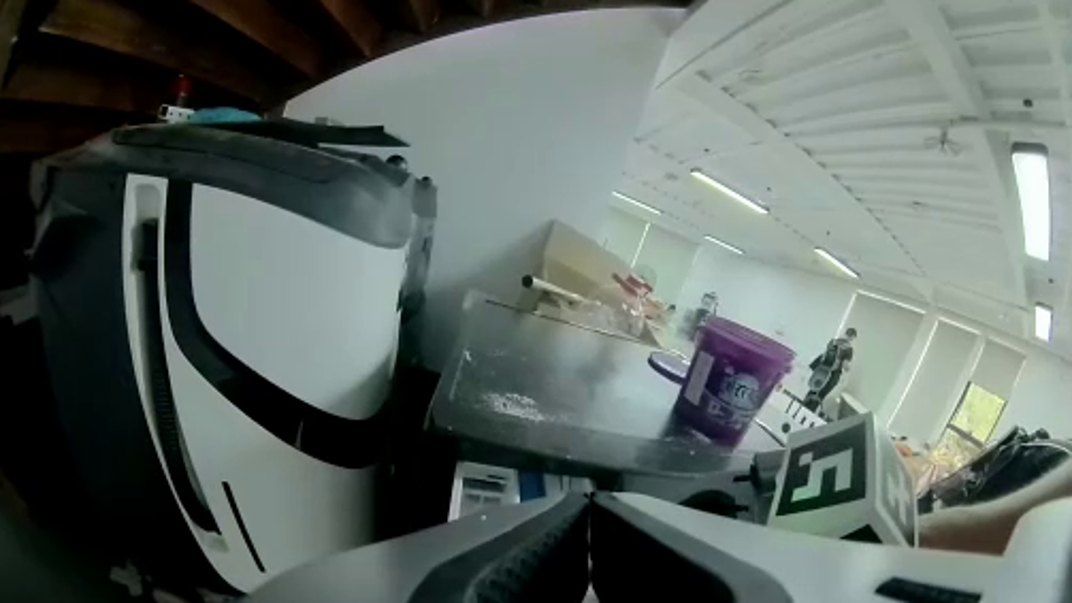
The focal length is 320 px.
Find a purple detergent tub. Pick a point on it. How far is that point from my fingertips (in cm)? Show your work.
Where the fingertips would meet: pixel (605, 486), depth ~ 11.0 cm
Purple detergent tub: pixel (732, 380), depth ~ 45.6 cm
Ahead = object depth - fingertip depth = 45.6 - 11.0 = 34.6 cm
Right of the fingertips ~ 21.4 cm
Down from the fingertips ~ 0.9 cm
Total distance = sqrt(ahead**2 + right**2 + down**2) = sqrt(34.6**2 + 21.4**2 + 0.9**2) = 40.7 cm
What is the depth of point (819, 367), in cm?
468.9
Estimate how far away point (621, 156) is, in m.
1.583
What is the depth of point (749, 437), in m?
0.521
